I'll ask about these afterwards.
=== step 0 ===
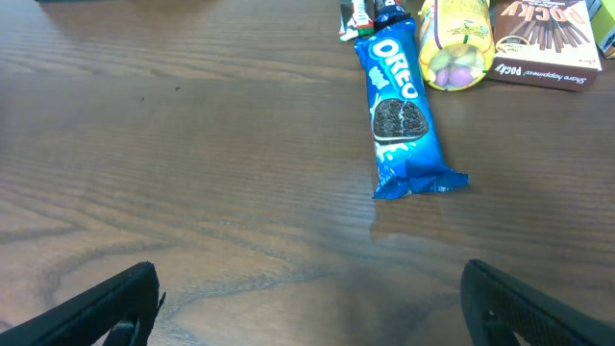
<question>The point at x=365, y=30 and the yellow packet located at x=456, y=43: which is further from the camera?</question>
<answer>The point at x=365, y=30.</answer>
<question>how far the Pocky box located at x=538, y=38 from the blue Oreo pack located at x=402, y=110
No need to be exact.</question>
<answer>~151 mm.</answer>
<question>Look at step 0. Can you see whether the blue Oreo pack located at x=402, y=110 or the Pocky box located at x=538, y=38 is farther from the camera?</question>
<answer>The Pocky box.</answer>
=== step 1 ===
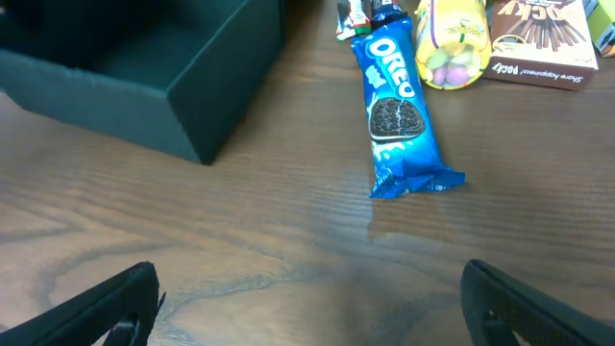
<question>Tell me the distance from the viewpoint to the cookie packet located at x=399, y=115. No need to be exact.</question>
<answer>~210 mm.</answer>
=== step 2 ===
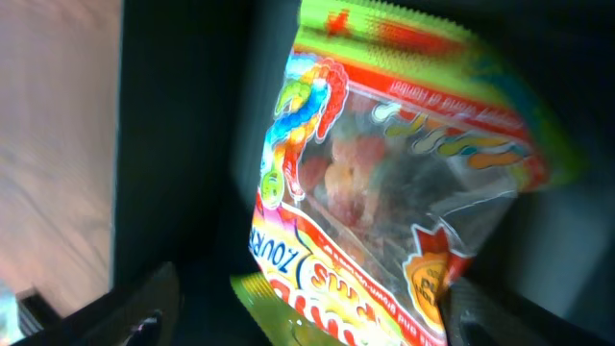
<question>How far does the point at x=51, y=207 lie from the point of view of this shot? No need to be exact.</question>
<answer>~381 mm.</answer>
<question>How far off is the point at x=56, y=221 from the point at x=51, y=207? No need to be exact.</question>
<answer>~19 mm.</answer>
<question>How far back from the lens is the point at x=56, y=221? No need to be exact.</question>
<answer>~381 mm.</answer>
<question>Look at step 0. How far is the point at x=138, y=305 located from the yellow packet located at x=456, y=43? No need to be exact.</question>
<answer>~256 mm.</answer>
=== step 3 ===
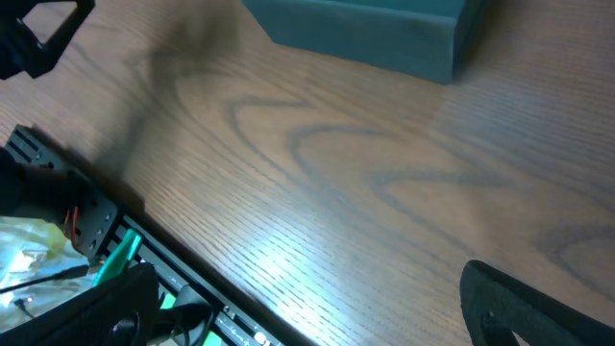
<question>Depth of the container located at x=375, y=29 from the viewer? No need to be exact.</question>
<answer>~246 mm.</answer>
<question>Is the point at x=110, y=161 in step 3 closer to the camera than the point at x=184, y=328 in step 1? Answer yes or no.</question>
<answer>No.</answer>
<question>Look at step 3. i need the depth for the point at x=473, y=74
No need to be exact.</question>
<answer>~278 mm.</answer>
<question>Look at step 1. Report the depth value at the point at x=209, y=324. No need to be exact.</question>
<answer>~189 mm.</answer>
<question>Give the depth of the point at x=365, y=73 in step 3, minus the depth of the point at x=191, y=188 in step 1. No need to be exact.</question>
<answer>68 mm.</answer>
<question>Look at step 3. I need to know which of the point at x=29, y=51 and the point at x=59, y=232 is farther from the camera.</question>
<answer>The point at x=59, y=232.</answer>
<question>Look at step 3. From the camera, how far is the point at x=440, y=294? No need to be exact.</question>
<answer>~251 mm.</answer>
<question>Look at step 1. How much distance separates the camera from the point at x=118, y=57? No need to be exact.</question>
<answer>~358 mm.</answer>
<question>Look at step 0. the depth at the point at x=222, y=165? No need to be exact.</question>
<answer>~259 mm.</answer>
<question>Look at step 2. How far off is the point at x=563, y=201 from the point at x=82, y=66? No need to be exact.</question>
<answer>~373 mm.</answer>
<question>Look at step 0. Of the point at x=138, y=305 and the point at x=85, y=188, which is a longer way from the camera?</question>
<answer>The point at x=85, y=188.</answer>
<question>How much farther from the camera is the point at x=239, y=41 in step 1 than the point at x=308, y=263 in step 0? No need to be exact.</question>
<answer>41 mm.</answer>
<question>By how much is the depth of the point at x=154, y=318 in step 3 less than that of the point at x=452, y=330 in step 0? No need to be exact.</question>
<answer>77 mm.</answer>
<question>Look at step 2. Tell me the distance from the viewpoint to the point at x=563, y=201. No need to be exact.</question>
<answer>~121 mm.</answer>
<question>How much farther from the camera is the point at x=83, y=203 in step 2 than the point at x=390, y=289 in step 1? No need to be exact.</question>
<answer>149 mm.</answer>
